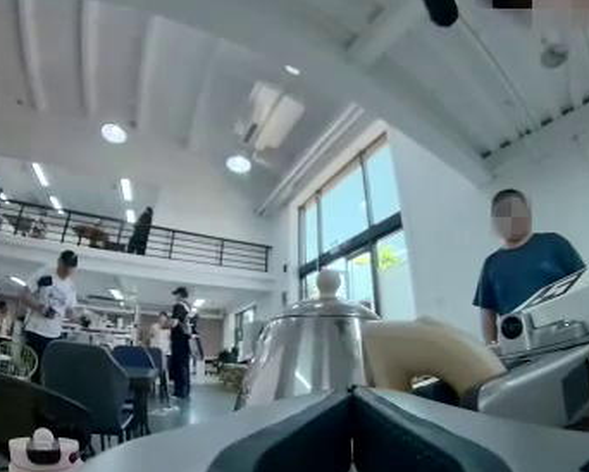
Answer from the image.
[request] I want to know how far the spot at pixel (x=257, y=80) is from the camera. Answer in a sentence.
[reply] The camera sees the spot at pixel (x=257, y=80) at a depth of 4.533 m.
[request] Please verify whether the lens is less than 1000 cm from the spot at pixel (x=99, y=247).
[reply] yep
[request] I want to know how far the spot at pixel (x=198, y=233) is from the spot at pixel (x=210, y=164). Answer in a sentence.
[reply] The direct distance between the spot at pixel (x=198, y=233) and the spot at pixel (x=210, y=164) works out to 1.890 m.
